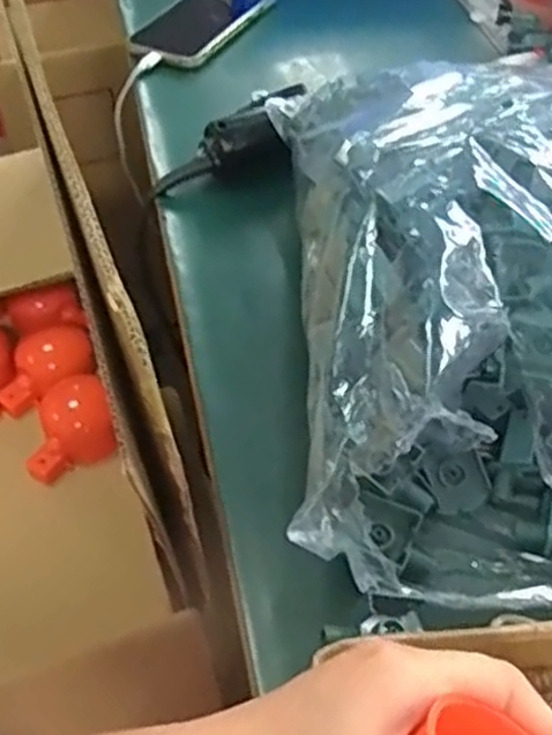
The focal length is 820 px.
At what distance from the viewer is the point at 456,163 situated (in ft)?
1.297

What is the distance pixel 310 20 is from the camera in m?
0.740

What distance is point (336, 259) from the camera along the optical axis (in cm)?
40.4

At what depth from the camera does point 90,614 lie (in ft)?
1.820

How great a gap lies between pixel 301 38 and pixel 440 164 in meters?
0.394

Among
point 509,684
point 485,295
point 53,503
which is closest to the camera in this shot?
point 509,684

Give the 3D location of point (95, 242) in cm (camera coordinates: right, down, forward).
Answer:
(-7.9, -5.5, 36.0)

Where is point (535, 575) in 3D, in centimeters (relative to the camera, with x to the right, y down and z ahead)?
(11.6, 9.3, 36.9)

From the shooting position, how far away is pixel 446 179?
389 mm

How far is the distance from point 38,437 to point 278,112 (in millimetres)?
288

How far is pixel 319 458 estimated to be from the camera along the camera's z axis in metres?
0.356

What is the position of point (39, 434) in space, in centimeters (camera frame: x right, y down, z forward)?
(-17.2, 4.9, 59.9)

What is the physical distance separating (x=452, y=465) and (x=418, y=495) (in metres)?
0.032

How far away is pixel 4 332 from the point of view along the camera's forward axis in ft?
2.270

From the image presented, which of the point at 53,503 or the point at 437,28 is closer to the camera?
the point at 53,503

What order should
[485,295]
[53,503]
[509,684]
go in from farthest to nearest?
[53,503], [485,295], [509,684]

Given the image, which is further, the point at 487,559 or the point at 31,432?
the point at 31,432

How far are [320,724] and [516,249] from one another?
237 millimetres

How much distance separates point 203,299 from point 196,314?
16 mm

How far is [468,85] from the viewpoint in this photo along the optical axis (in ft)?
1.484

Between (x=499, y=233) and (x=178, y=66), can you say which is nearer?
(x=499, y=233)

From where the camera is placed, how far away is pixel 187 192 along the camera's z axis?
564mm

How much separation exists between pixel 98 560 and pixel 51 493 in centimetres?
6.0
